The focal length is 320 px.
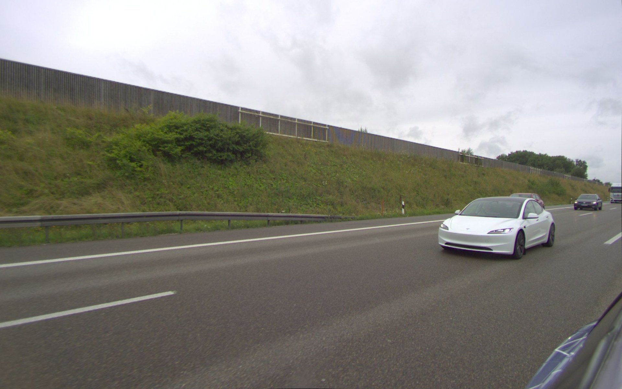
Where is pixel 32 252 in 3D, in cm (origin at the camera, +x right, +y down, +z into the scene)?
(-666, 144, 780)

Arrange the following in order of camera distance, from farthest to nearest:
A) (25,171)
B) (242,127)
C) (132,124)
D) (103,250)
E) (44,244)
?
(242,127), (132,124), (25,171), (44,244), (103,250)

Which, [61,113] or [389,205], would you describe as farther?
[389,205]

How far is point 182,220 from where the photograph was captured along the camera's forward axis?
13.5 m

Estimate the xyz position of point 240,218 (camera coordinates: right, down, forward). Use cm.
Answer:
(-284, 114, 1381)

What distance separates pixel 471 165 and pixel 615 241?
153 ft

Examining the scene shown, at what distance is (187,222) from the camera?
15150 millimetres

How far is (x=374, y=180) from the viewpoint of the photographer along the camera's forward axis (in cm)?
2959

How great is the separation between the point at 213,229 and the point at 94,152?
323 inches

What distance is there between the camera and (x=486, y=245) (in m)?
7.58

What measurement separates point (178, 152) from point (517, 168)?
79.5 metres

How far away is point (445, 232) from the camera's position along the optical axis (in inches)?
337

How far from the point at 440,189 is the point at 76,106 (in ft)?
110

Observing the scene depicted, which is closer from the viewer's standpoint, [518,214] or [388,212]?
[518,214]

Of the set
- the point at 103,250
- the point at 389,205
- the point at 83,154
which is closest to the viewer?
the point at 103,250

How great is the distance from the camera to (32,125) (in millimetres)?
15892

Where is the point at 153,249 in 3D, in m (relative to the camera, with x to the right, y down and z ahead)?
(-3.91, 1.44, 8.17)

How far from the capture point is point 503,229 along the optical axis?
24.4ft

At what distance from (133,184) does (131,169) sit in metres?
0.75

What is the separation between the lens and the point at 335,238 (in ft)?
34.1

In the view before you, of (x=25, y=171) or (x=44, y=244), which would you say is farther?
(x=25, y=171)

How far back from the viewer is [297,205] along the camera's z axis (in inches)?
775

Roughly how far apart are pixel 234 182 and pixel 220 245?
10.8 meters
